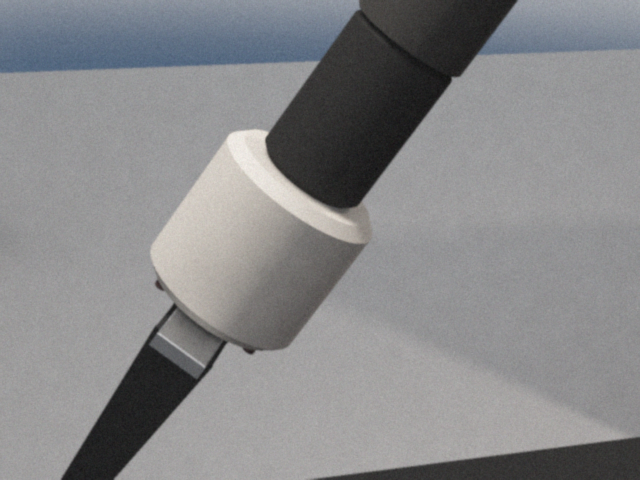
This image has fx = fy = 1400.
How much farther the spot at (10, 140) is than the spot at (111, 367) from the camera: 133.7 cm.
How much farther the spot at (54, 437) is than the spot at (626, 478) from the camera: 152.3 cm.
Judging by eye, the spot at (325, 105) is 47.0 cm from the camera.
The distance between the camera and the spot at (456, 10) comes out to 45.2 cm.
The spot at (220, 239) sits 47.7 cm from the camera.
